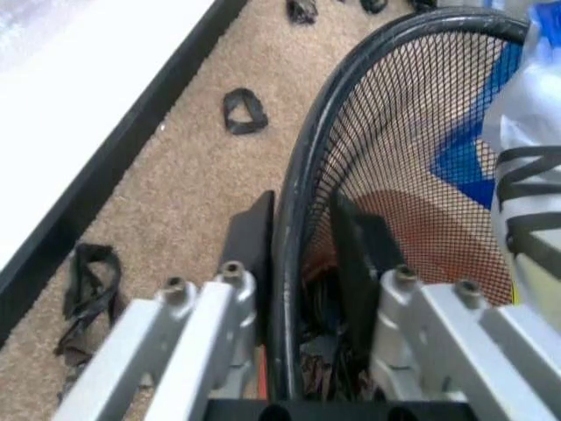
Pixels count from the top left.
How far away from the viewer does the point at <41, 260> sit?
284 mm.
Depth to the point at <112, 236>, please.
331 mm.
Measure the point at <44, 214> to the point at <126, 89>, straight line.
126 mm.
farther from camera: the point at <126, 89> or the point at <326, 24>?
The point at <326, 24>.
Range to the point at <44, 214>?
274 mm.
